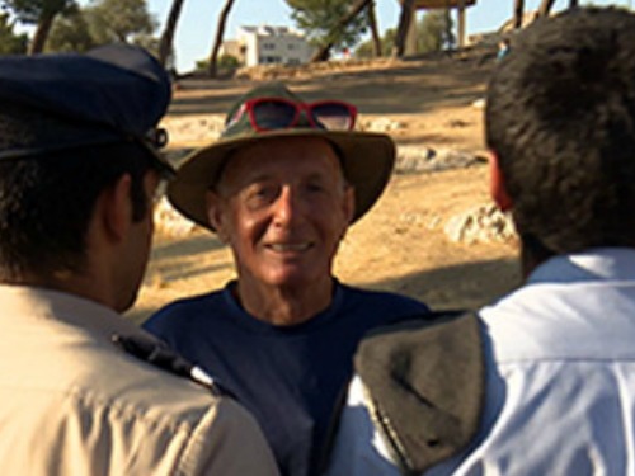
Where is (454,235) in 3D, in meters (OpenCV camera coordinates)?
(1.34, -0.03, 8.10)

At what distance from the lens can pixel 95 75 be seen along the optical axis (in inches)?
55.9

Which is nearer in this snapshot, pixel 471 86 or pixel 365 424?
pixel 365 424

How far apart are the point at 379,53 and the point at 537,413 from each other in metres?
38.5

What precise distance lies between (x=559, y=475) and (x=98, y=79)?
0.97 meters

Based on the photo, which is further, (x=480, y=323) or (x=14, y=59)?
(x=14, y=59)

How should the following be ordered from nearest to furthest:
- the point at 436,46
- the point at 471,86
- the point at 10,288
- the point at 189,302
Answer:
the point at 10,288
the point at 189,302
the point at 471,86
the point at 436,46

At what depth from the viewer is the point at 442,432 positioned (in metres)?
1.10

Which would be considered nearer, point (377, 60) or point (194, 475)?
point (194, 475)

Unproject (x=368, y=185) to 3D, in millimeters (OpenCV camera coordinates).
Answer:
(161, -164, 2587)

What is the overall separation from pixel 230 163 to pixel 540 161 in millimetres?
1301

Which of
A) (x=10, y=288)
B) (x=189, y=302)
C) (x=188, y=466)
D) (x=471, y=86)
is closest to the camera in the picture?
(x=188, y=466)

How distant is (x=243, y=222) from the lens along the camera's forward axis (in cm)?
228

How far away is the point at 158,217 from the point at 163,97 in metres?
9.14

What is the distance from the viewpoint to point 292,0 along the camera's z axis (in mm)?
41991

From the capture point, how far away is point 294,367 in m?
2.02

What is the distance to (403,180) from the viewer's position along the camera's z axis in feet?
35.1

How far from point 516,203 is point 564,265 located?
0.12m

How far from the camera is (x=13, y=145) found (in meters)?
1.27

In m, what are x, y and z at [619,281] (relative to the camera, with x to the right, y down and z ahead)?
(0.43, 0.06, 1.18)

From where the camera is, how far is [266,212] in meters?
2.26

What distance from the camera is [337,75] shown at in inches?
988

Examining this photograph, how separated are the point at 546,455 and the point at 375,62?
27.2 m
